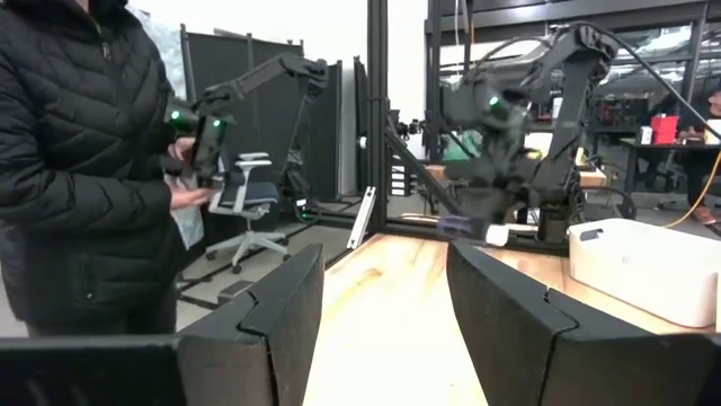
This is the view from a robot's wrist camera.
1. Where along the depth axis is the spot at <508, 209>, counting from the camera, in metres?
0.530 m
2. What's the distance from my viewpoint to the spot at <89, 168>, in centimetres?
53.1 cm
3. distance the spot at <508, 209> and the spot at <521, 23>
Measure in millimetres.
4570 mm
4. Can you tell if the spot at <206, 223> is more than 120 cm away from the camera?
Yes
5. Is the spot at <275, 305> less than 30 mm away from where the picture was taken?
No
